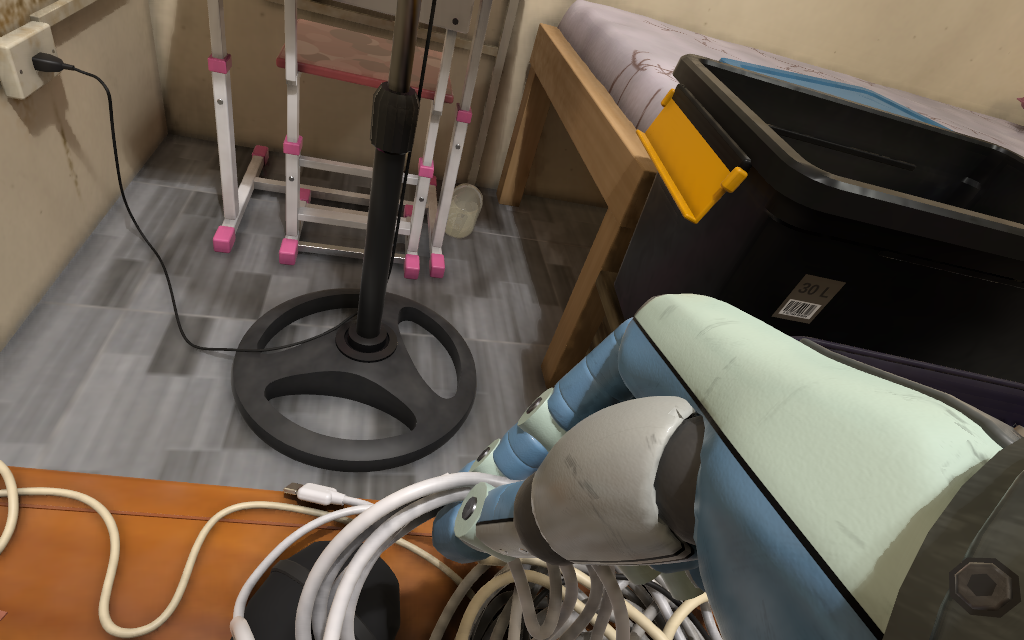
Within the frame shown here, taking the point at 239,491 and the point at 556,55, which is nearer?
the point at 239,491

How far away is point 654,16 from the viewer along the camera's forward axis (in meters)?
1.304

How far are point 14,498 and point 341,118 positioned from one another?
1.293m

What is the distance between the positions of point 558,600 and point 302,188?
1245 mm

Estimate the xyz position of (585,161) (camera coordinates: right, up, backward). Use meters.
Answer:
(0.125, 0.269, -0.909)

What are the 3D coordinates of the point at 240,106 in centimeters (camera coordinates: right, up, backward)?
(-65.8, 51.8, -130.0)

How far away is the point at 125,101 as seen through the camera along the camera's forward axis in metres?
1.075

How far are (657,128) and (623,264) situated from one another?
19.7cm

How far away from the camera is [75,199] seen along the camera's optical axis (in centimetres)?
92.5

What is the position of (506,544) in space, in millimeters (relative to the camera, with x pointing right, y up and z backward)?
(-1, -48, -114)

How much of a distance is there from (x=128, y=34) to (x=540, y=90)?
0.861 m

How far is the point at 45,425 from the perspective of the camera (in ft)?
2.317

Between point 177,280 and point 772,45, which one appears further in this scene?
point 772,45

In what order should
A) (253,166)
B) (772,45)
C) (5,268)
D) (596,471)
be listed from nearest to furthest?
(596,471) < (5,268) < (253,166) < (772,45)

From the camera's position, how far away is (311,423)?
814 mm

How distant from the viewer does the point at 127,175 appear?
43.97 inches

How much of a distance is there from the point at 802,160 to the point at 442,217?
851 millimetres

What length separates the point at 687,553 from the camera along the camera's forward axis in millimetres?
77

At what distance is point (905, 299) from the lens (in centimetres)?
47.2

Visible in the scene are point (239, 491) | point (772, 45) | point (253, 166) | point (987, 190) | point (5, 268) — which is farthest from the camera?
point (772, 45)

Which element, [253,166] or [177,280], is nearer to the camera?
[177,280]

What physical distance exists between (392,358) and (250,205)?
59.1 cm

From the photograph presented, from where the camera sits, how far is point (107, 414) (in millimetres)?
740
